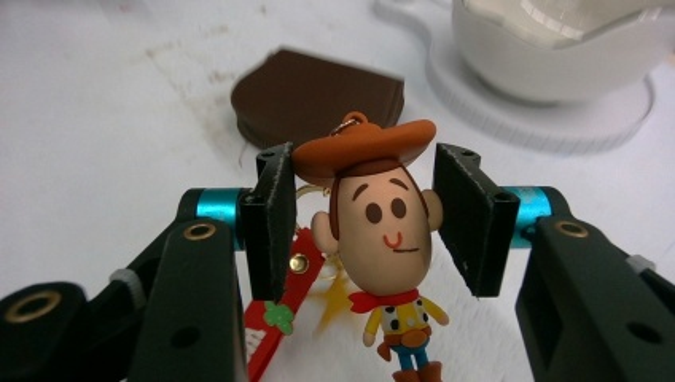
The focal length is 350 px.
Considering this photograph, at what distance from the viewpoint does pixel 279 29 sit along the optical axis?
0.323 metres

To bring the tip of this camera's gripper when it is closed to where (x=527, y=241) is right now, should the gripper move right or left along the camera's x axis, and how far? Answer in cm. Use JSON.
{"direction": "right", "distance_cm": 3.8}

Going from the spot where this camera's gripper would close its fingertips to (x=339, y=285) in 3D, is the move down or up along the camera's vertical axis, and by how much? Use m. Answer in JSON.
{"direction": "down", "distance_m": 0.041}

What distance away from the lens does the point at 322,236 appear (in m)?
0.104

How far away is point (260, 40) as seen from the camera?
31.1 centimetres

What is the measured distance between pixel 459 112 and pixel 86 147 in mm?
257

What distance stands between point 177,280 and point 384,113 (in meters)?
0.172

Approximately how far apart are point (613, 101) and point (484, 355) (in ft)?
0.714

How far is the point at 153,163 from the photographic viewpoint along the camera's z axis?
0.219 metres

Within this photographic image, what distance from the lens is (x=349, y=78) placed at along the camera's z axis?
0.758ft

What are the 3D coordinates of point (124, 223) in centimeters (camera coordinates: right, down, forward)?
(-11.8, 1.8, 19.2)

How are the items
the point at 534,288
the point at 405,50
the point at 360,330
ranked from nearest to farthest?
the point at 534,288
the point at 360,330
the point at 405,50

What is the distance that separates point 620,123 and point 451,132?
0.115 meters

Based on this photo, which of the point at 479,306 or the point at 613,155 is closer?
the point at 479,306

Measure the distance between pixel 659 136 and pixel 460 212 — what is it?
0.842 ft

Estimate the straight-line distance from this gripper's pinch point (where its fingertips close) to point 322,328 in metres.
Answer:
0.077

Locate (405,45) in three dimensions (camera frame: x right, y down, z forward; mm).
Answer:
(61, -131, 311)

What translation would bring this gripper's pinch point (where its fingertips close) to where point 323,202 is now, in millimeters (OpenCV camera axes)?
(-17, 1, 93)

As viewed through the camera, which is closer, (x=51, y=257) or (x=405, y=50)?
(x=51, y=257)

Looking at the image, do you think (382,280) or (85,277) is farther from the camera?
(85,277)

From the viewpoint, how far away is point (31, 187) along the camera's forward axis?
206mm

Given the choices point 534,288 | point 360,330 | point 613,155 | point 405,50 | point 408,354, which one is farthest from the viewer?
point 405,50

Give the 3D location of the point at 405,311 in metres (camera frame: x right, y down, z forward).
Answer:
(0.019, 0.034, 0.098)

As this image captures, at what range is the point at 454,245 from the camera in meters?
0.099

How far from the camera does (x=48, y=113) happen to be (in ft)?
0.805

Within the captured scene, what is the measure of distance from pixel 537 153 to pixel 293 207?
195mm

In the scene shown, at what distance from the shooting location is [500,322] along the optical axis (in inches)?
6.50
